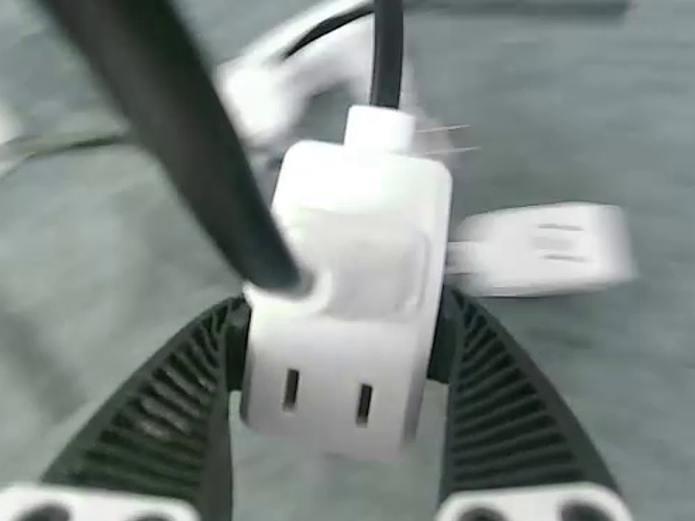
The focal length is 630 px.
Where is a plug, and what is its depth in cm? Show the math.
Position in the image: (557, 248)
Edges: (536, 207), (546, 293)
Span in pixels = √((546 - 536)² + (293 - 207)²) = 87 px
Actual span ≈ 3.1 cm
Depth = focal length × actual span / span in pixels = 630 × 3.1 / 87 = 22.4 cm
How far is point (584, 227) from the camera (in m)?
0.231
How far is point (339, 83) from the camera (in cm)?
27.3
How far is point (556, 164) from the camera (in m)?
0.263
